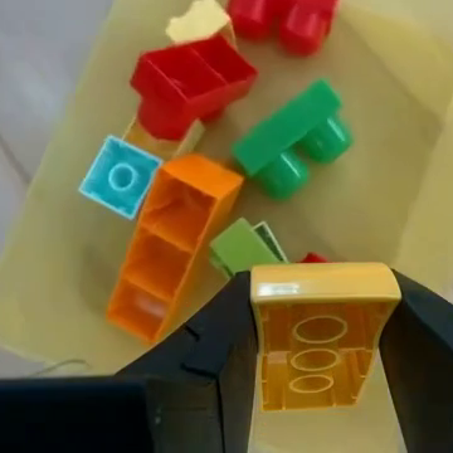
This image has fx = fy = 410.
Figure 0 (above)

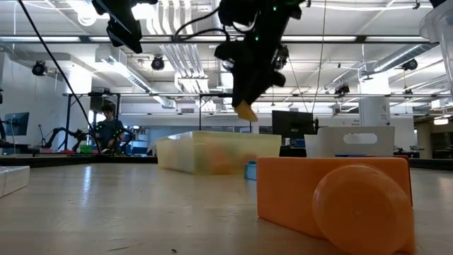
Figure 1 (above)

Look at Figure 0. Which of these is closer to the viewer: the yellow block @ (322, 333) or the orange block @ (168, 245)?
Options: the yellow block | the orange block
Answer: the yellow block
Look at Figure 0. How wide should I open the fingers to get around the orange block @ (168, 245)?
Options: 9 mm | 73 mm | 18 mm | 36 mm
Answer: 36 mm
